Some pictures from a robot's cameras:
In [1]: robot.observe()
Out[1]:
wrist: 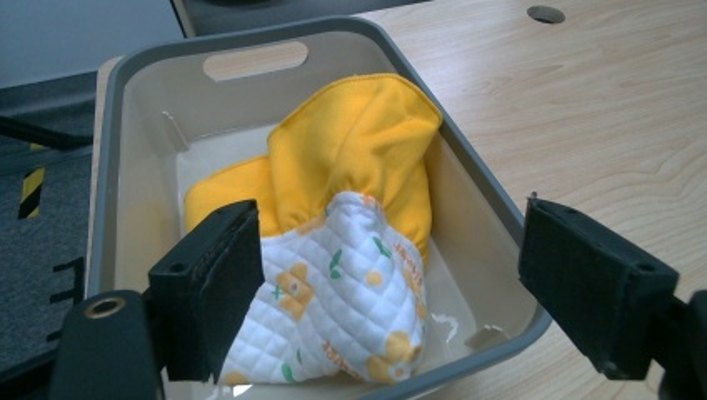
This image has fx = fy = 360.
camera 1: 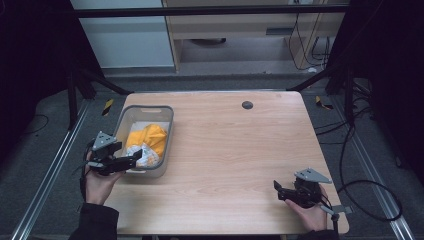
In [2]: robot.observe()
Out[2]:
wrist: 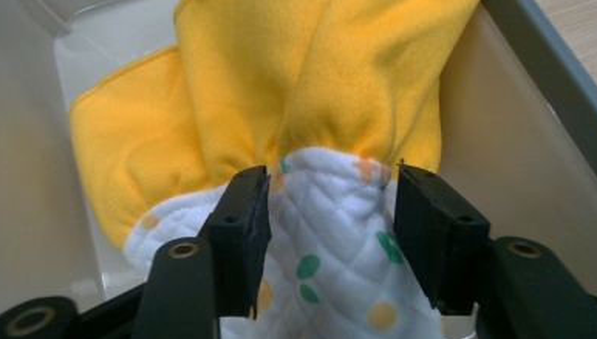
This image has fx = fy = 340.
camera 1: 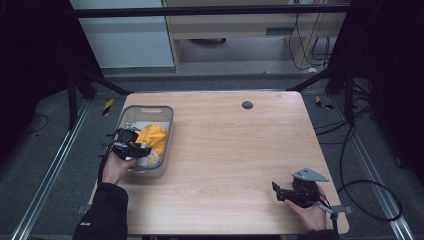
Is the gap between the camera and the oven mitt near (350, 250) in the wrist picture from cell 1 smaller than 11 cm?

No

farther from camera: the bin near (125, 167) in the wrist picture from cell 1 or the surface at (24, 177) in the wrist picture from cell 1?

The surface at (24, 177) in the wrist picture from cell 1

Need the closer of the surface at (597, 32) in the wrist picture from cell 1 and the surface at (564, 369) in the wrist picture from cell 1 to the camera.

The surface at (564, 369) in the wrist picture from cell 1

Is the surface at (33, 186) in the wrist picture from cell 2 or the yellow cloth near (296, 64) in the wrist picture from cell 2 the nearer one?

The yellow cloth near (296, 64) in the wrist picture from cell 2

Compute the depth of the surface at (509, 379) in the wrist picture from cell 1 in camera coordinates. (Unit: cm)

21.4 cm

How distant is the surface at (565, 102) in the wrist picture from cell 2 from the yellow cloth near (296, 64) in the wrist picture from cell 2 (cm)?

8.0 cm

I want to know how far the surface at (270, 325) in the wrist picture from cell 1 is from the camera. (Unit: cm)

20.3 cm

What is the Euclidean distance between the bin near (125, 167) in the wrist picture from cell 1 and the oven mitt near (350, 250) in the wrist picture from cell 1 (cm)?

14.3 cm

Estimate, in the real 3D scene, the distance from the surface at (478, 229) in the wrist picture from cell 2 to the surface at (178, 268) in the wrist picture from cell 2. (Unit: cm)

5.7 cm

